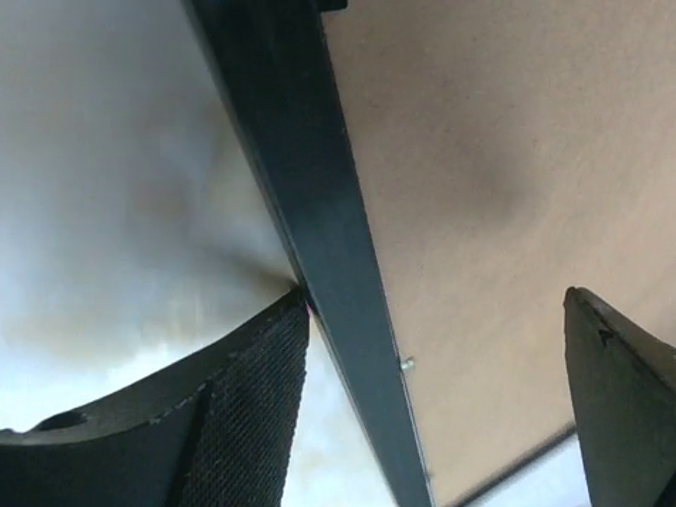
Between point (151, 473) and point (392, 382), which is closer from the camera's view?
point (151, 473)

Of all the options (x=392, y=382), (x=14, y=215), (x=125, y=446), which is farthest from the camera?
(x=392, y=382)

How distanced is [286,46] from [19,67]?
35mm

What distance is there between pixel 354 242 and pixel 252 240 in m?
0.022

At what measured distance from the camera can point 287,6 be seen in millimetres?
89

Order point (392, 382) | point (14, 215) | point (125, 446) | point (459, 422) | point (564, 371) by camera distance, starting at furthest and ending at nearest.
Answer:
point (564, 371), point (459, 422), point (392, 382), point (14, 215), point (125, 446)

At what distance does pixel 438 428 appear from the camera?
0.812 ft

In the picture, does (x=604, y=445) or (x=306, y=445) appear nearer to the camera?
(x=604, y=445)

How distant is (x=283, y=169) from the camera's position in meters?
0.111

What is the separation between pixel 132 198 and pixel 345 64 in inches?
1.65

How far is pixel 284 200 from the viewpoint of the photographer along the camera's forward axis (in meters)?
0.117

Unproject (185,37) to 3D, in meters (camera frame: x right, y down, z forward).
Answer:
(-0.021, -0.031, 0.091)

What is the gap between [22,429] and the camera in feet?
0.461

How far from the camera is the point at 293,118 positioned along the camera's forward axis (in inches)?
4.09

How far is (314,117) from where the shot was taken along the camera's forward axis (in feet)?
0.345

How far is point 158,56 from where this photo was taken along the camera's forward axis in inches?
3.61

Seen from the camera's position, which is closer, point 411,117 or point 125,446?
point 125,446

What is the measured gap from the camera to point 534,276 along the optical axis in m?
0.189

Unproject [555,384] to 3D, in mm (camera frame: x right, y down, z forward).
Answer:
(105, 63, 285)

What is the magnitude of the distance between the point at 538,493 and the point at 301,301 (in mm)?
433

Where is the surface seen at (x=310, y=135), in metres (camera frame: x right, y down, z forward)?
(-0.004, -0.020, 0.108)

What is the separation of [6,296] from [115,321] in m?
0.021

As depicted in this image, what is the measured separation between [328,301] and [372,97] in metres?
0.056
